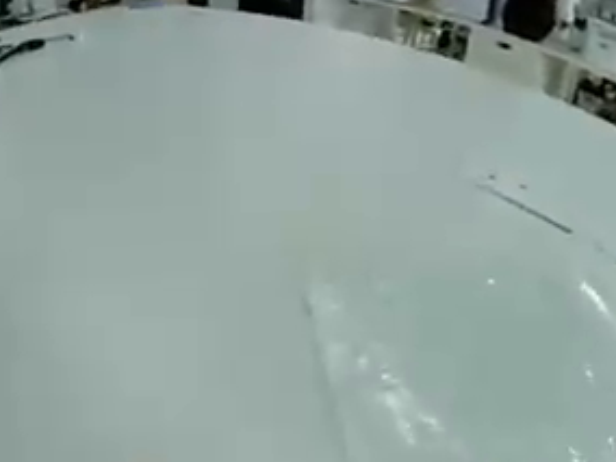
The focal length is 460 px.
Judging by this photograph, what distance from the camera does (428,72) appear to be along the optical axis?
83.8cm

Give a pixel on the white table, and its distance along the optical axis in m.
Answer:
(120, 209), 0.325 m

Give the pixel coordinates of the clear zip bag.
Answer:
(499,358)

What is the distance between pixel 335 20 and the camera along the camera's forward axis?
2.795 m

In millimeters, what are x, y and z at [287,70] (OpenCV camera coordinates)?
(-31, -263, 717)

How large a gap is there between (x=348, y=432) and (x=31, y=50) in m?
1.042

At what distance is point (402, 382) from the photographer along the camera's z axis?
221 mm

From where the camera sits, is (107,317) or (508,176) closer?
(107,317)

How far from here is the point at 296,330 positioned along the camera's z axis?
24.4 centimetres

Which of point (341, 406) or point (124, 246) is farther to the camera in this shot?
point (124, 246)

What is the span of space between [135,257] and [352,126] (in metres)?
0.315

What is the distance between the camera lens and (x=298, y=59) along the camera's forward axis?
2.616 feet

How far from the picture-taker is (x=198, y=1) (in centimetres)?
324.7

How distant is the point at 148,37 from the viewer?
3.055 feet

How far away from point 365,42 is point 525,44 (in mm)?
1837

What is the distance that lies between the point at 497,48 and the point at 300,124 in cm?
262.3

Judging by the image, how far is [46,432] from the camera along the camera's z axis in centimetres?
16.8

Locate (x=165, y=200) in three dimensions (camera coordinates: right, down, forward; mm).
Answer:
(-109, -24, 341)

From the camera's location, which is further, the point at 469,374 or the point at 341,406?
the point at 469,374
